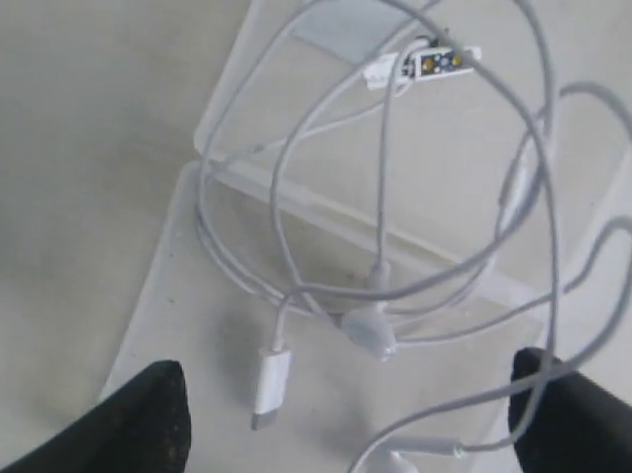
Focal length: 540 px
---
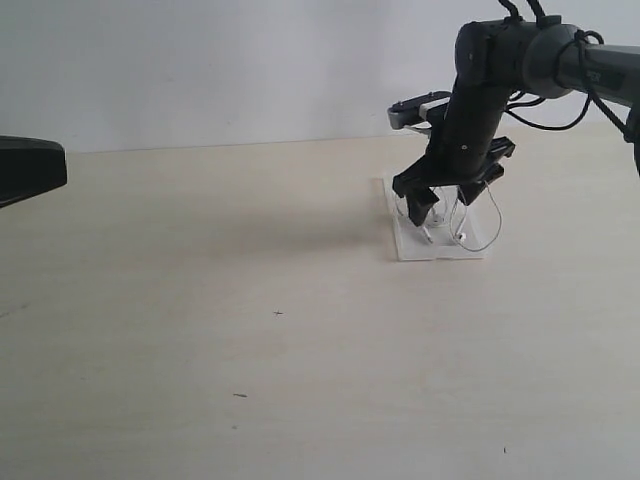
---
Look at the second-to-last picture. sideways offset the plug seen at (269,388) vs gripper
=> left by 21 millimetres
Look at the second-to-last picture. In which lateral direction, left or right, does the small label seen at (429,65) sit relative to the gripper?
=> right
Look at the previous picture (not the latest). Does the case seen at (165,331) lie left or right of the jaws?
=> left
